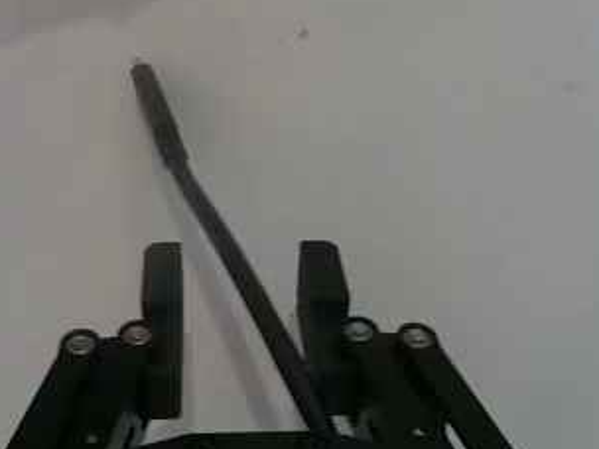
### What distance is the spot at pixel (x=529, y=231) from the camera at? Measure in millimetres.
217 mm

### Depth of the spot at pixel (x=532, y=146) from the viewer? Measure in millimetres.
221 mm

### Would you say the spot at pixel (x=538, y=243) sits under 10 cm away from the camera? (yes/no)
No

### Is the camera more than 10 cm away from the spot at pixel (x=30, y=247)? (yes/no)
Yes

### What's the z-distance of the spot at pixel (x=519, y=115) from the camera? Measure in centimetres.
22.3 cm

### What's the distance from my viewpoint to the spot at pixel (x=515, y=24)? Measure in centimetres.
22.8 cm

